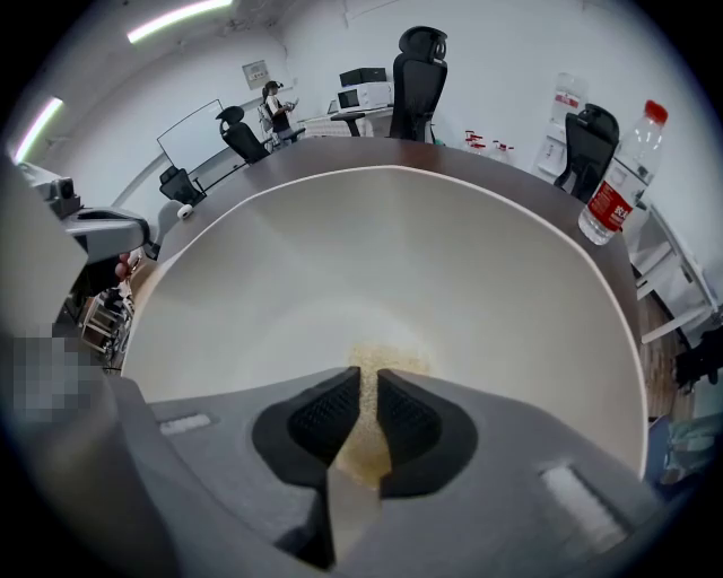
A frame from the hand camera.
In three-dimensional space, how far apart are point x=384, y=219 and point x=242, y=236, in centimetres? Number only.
12.3
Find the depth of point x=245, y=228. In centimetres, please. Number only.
12.9
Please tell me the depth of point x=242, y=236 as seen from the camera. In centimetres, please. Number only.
13.0
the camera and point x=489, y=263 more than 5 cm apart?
Yes
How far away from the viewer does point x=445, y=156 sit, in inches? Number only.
12.3
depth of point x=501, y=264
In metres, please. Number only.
0.088
